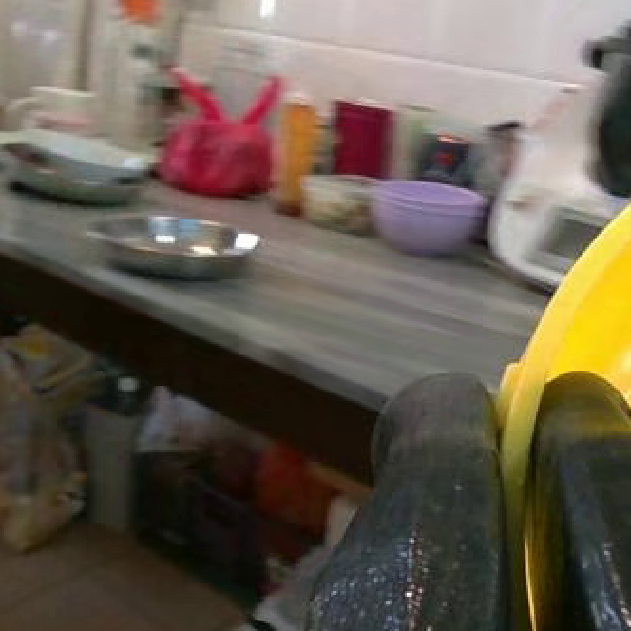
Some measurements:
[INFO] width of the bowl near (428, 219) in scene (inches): 5.2
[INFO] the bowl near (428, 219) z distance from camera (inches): 36.9
